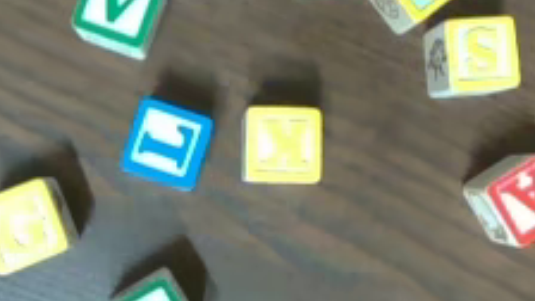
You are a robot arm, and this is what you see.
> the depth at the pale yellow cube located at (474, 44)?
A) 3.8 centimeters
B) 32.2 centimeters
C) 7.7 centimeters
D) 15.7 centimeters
B
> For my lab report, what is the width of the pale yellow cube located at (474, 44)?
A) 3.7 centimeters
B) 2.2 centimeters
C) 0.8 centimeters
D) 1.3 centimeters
A
